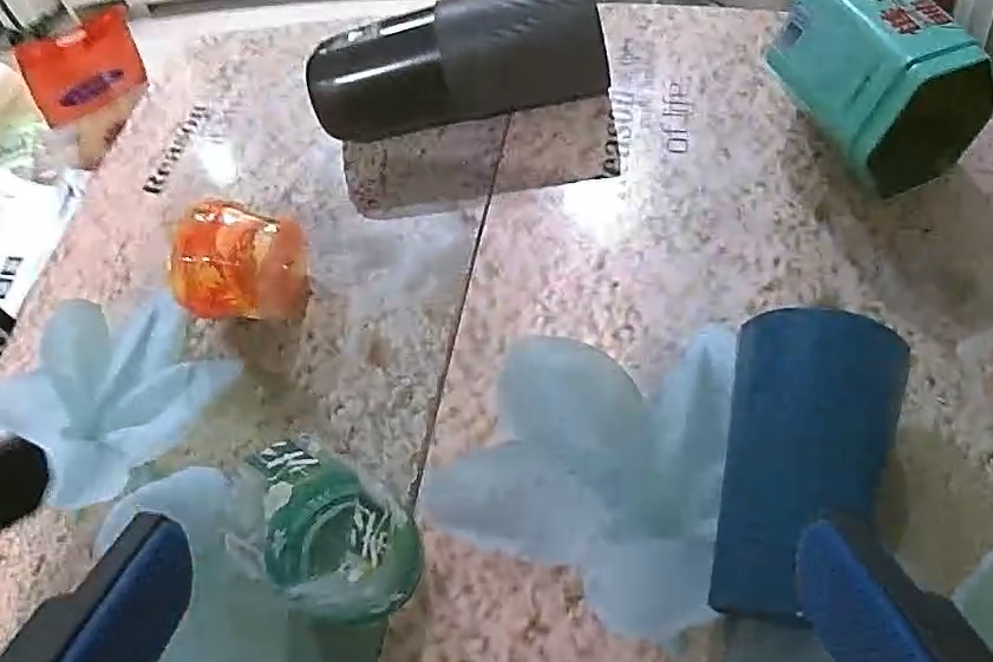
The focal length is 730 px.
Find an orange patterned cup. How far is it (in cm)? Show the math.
Position in the image: (239, 264)
Edges: (236, 316), (238, 205)
Span in the image = sqrt((238 - 236)^2 + (316 - 205)^2) = 111 px
True span: about 5.8 cm
Depth = focal length * true span / span in the image = 730 * 5.8 / 111 = 38.1 cm
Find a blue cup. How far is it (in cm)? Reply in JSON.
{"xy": [816, 377], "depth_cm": 24.8}
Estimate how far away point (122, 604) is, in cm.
8.5
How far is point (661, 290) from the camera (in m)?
0.359
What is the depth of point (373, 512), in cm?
25.8
